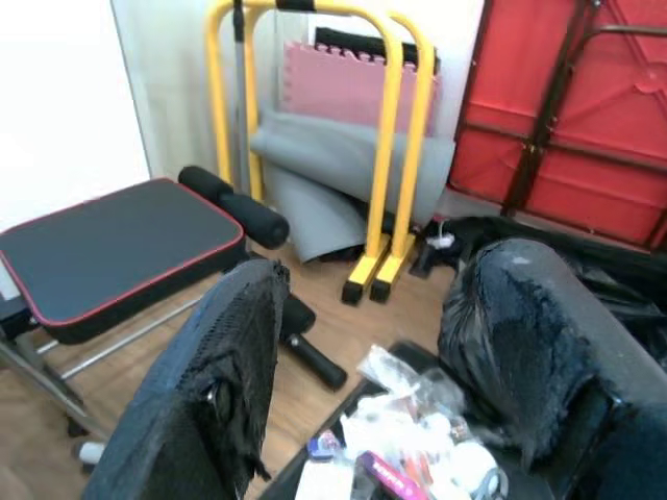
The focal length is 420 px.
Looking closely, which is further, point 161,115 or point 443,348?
point 161,115

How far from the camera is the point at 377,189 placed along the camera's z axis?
1.130 meters

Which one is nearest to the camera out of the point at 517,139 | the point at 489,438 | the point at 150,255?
the point at 150,255

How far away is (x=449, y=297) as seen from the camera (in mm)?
864

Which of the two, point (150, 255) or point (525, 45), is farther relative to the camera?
point (525, 45)

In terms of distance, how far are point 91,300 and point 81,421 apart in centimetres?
40.9

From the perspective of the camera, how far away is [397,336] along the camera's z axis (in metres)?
1.077

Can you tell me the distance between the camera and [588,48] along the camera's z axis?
967 millimetres

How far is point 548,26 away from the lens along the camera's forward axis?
993mm

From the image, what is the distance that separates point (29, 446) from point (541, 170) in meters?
1.345

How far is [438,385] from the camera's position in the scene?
90.2 cm

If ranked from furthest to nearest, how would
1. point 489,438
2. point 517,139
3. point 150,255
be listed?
1. point 517,139
2. point 489,438
3. point 150,255

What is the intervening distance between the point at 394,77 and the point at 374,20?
0.127 metres

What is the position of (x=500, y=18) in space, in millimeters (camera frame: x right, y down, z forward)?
(416, -558, 1040)

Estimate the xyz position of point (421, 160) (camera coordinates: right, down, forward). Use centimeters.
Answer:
(24.2, -22.6, 114.7)

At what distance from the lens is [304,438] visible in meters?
0.836

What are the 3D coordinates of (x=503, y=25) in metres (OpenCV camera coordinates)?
(0.425, -0.542, 1.043)

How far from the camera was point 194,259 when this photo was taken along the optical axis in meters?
0.559

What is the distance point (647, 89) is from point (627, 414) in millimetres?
1145

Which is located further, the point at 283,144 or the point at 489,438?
the point at 283,144

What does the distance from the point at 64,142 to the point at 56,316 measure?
0.602m

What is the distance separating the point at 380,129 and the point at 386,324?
49.9 cm

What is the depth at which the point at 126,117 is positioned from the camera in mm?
1006
